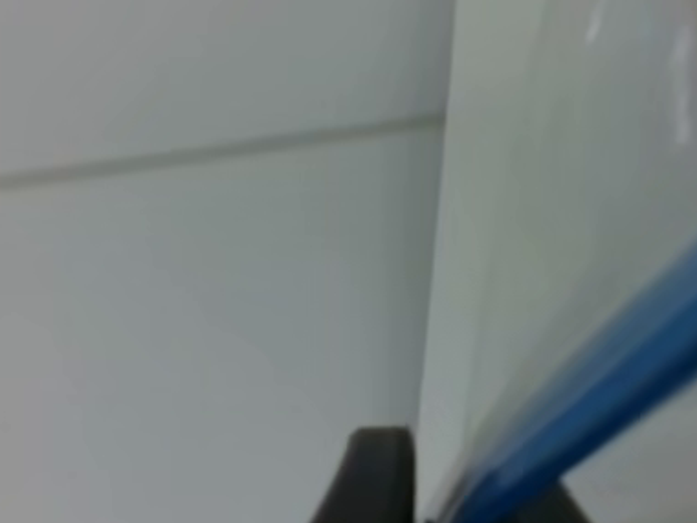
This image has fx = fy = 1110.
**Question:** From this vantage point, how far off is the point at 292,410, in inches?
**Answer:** 15.6 inches

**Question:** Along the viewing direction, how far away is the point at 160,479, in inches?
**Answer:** 15.9 inches

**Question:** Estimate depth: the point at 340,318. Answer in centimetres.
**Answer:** 37.9 centimetres

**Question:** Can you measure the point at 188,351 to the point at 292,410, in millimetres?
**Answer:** 43 millimetres

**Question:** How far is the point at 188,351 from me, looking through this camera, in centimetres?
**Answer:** 38.4 centimetres

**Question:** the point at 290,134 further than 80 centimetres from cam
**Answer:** no

